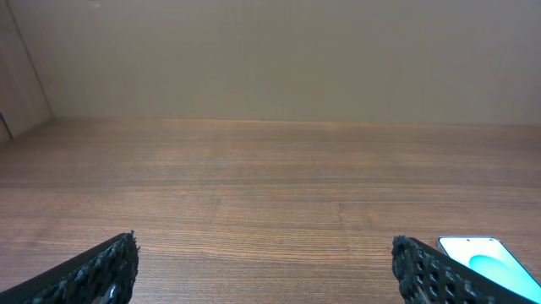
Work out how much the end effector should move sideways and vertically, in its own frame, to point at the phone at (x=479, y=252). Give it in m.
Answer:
Go 0.231 meters right and 0.159 meters down.
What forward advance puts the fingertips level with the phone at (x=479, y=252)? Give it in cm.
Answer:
Approximately 15.0 centimeters.
